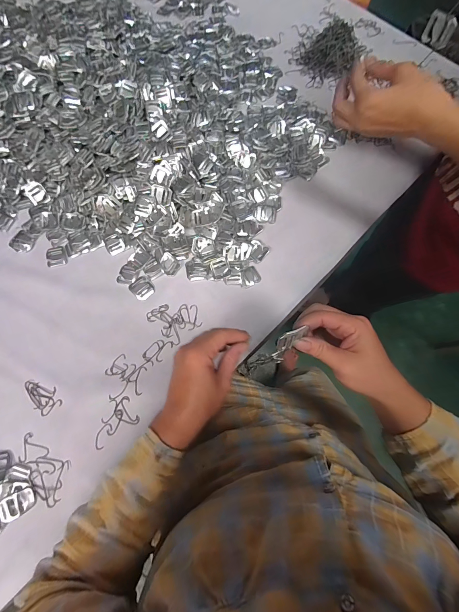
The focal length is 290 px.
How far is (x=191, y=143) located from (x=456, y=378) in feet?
4.254

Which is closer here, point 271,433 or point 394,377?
point 394,377

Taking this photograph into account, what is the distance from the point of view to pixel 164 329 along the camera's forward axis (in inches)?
17.50

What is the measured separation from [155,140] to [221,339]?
371mm

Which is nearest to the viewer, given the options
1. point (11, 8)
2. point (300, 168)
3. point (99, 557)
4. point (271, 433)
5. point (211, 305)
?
point (99, 557)

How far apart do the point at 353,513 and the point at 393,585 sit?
4.5 centimetres

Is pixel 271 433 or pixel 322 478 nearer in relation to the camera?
pixel 322 478

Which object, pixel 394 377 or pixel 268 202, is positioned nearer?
pixel 394 377

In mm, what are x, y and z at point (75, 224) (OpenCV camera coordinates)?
(-253, -134, 465)

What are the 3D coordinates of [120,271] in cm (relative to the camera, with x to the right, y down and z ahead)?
(-17.7, -5.6, 46.3)

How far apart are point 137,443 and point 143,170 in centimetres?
40.4

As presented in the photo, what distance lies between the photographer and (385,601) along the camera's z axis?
207 millimetres

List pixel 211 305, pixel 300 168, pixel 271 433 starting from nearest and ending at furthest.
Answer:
pixel 271 433 → pixel 211 305 → pixel 300 168

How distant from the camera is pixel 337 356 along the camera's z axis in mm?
303

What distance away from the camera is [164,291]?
18.12 inches

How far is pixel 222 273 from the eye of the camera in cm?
46.9

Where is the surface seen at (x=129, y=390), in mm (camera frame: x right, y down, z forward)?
(-143, 120, 415)

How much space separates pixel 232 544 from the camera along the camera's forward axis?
22.4cm

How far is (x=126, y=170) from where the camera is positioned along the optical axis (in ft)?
1.524

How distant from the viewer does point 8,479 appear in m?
0.374

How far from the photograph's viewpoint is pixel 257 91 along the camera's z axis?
0.572m

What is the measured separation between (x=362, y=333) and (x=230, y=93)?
53.7 cm

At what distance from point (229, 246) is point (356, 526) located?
36.9cm
